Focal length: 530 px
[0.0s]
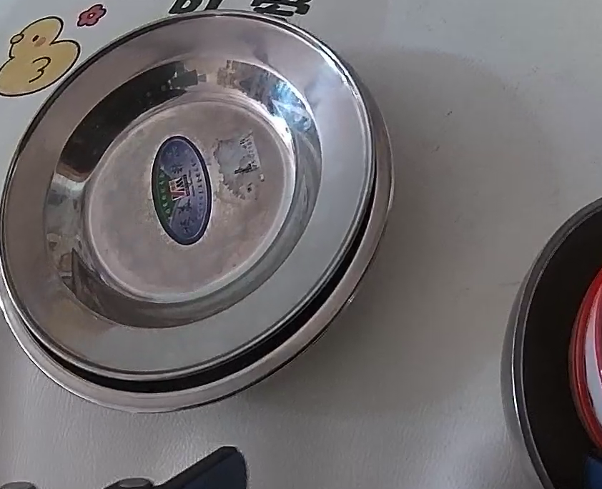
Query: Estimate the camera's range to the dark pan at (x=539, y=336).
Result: About 132mm.
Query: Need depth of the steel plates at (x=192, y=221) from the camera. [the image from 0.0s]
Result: About 215mm.
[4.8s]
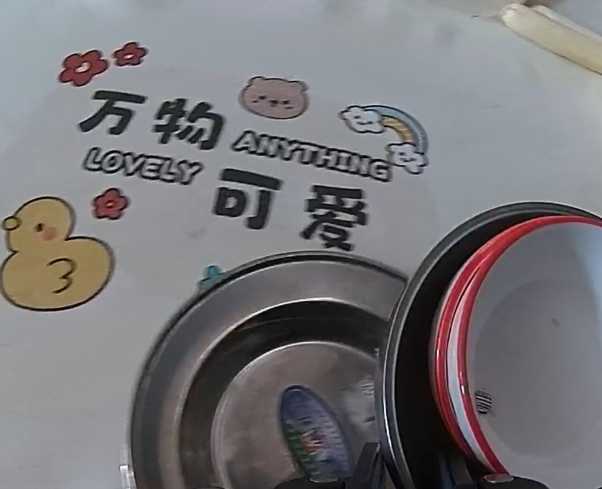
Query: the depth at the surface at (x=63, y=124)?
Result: About 284mm.
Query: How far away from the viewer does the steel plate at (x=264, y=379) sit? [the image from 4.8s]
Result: About 222mm.
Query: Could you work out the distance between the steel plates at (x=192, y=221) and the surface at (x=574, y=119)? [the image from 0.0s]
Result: About 174mm.
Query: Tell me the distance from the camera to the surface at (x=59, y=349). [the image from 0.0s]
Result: About 180mm.
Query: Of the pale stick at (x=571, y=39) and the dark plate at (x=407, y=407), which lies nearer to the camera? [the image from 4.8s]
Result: The dark plate.
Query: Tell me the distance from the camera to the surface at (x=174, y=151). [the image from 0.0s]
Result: About 227mm.
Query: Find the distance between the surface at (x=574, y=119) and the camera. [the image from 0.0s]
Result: About 220mm.
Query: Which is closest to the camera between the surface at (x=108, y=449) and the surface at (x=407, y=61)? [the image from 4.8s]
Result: The surface at (x=108, y=449).
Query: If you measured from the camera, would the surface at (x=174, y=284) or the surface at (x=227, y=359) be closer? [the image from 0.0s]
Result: The surface at (x=227, y=359).
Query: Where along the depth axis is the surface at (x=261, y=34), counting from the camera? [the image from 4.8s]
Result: About 331mm.
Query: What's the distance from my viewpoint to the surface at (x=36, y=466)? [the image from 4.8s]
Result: About 204mm.
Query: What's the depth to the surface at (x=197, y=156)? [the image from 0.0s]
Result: About 225mm.
